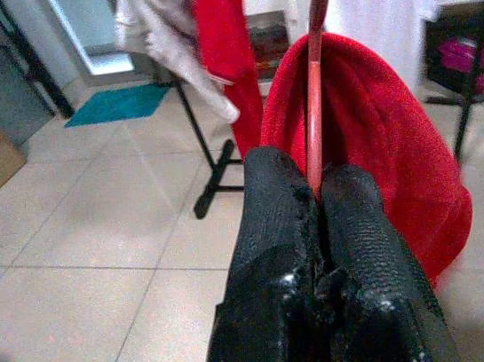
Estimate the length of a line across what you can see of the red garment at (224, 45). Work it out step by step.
Actual span ≈ 11.7 cm
Endpoints: (199, 51), (250, 40)
Span in the image = √((250 − 199)² + (51 − 40)²) = 52 px
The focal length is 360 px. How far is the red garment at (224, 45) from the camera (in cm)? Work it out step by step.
Distance from the camera = focal length × actual span ÷ span in the image = 360 × 11.7 ÷ 52 = 81.0 cm
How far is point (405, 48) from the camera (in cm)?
77.2
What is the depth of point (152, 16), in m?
0.775
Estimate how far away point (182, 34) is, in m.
0.878
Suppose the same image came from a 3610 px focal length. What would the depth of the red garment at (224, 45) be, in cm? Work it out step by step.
Distance from the camera = focal length × actual span ÷ span in the image = 3610 × 11.7 ÷ 52 = 812.2 cm
